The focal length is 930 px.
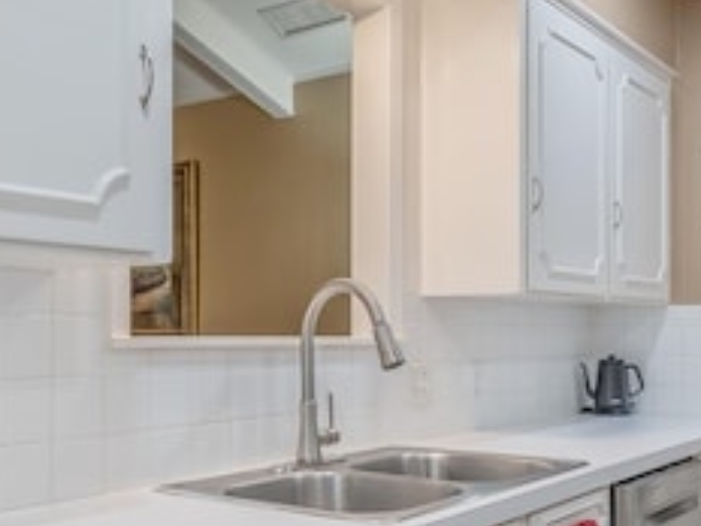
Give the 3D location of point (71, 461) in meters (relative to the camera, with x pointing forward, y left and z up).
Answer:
(1.62, 0.49, -0.35)

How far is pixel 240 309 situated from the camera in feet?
7.01

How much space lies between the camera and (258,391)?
205cm

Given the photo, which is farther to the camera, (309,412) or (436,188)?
(436,188)

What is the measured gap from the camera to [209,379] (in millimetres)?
1927

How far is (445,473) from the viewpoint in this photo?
2.25m

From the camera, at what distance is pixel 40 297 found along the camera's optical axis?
1.60 metres

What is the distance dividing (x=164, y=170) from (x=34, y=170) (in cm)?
24

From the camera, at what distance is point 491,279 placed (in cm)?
248

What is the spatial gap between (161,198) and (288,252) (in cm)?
89

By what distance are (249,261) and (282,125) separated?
38cm

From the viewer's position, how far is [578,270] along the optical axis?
2745mm

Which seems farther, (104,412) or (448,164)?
(448,164)

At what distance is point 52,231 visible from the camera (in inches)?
50.9

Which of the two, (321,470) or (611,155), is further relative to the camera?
(611,155)

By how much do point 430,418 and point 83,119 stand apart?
1509 millimetres

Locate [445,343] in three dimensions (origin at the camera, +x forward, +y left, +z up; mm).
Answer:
(2666, -277, -236)

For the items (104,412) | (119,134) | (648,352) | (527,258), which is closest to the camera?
(119,134)

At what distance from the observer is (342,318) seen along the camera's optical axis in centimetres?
247

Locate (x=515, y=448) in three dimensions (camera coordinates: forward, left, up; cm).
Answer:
(237, -43, -48)

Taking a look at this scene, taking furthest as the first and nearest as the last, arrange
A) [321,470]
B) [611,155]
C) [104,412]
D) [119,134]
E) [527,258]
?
[611,155] > [527,258] > [321,470] > [104,412] > [119,134]

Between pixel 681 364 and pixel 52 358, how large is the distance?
256 cm

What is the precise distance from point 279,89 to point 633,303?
5.17 feet
